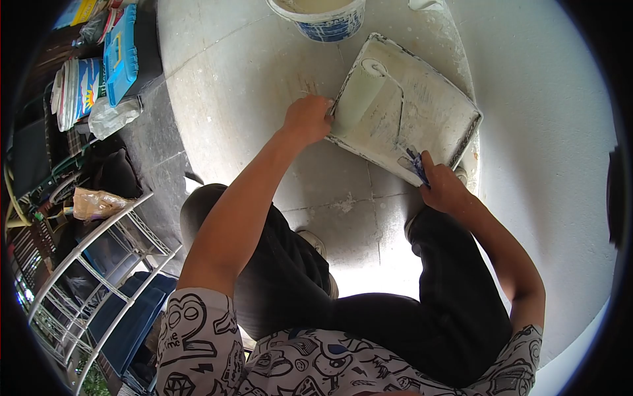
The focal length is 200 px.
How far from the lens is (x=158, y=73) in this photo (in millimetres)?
480

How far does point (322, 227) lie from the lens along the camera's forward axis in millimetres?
661

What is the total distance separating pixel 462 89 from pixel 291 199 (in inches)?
24.25

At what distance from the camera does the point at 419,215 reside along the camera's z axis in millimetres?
508

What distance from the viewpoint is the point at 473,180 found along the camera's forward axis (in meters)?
0.48

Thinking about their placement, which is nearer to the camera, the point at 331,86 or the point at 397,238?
the point at 331,86

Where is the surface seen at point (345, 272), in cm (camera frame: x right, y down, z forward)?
(12.1, 28.8, 74.0)

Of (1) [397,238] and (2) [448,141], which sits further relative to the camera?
(1) [397,238]

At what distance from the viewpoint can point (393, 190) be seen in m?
0.56

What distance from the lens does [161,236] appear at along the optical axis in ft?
3.12

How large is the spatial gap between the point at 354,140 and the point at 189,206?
1.347 ft

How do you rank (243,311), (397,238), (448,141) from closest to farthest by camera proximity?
(243,311) < (448,141) < (397,238)

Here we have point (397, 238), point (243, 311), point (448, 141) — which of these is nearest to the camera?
point (243, 311)

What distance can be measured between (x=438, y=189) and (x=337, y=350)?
0.31 metres

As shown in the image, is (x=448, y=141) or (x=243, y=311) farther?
(x=448, y=141)

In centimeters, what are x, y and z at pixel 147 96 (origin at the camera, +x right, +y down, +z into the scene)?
(-70.2, -42.8, 55.8)

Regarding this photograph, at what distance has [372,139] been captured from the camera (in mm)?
479

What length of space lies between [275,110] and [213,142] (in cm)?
24.9

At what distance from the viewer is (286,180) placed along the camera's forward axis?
0.61 m

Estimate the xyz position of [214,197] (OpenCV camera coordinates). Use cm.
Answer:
(-16.0, -0.1, 30.0)

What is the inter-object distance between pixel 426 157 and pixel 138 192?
4.117 feet

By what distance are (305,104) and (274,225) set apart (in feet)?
0.72

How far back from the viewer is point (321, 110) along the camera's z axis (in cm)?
33.8
